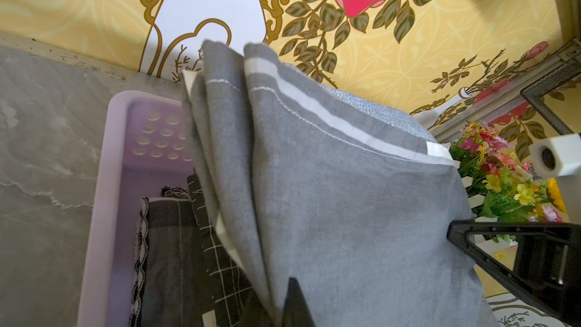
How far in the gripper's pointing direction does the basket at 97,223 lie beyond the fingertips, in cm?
approx. 3.6 centimetres

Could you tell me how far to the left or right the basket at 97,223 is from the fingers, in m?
0.090 metres to the left

